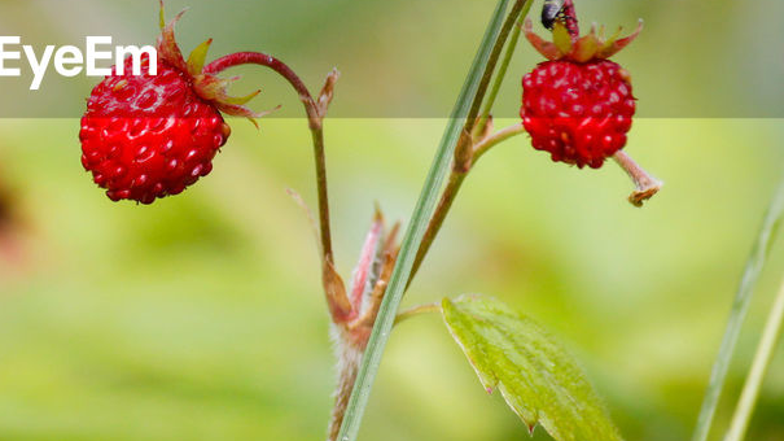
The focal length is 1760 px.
true distance the long grass blade at pixel x=398, y=282 to the serrated green leaf at pixel x=546, y=391 = 0.015m
measured depth of the long grass blade at pixel x=398, y=282 = 0.149m
depth to the curved stem at pixel x=320, y=170 = 0.139m
